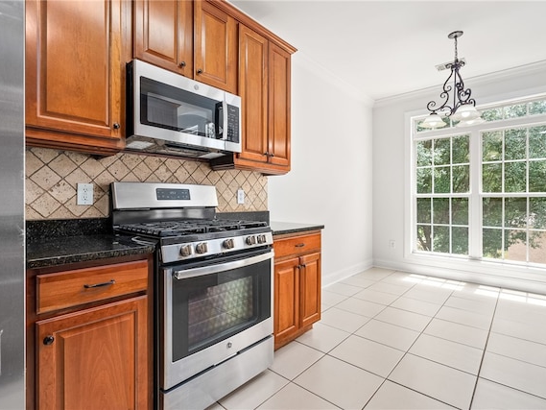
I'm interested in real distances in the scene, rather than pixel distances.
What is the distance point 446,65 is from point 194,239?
3.32 m

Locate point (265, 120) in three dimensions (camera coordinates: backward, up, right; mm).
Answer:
(-2397, 700, -67)

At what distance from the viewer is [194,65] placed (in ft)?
6.09

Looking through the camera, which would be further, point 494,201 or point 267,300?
point 494,201

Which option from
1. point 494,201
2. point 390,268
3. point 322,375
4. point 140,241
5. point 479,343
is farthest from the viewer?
point 390,268

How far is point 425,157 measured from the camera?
15.0 ft

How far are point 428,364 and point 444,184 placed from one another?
3.10 m

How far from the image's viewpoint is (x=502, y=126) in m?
3.90

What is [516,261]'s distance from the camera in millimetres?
3859

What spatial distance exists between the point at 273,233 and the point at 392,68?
2.91 m

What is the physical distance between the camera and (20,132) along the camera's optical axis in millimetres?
611

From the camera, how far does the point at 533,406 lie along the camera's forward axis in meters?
1.64

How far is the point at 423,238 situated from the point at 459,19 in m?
3.00

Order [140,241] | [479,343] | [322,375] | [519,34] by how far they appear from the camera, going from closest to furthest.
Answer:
[140,241] → [322,375] → [479,343] → [519,34]

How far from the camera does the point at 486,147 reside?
4.05 metres

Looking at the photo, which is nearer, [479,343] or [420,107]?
[479,343]

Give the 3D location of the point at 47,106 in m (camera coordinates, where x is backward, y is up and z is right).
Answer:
(-1.29, 0.45, -1.03)

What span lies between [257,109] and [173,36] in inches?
31.5

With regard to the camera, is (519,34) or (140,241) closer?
(140,241)

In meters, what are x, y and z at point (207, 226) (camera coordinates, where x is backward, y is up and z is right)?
(-1.67, -0.12, -0.38)

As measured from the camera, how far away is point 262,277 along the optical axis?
1.89m

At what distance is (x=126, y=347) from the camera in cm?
128

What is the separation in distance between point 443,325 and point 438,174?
2.54 metres
